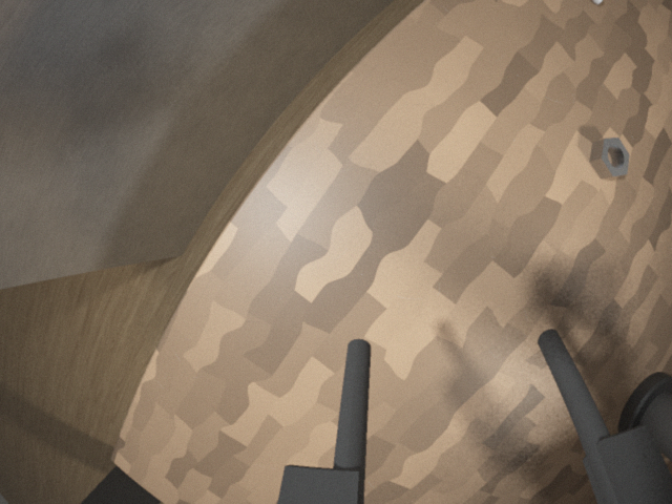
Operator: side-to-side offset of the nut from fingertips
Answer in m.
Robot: 0.17 m to the right
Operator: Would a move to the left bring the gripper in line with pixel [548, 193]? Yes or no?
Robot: no
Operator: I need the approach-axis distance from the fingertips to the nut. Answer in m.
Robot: 0.15 m
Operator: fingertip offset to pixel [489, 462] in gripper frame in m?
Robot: 0.07 m to the right, 0.20 m down, 0.04 m forward
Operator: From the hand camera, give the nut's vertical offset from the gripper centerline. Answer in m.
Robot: 0.05 m up
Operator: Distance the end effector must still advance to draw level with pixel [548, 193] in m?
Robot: 0.14 m
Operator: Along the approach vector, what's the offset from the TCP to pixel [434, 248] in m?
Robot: 0.12 m
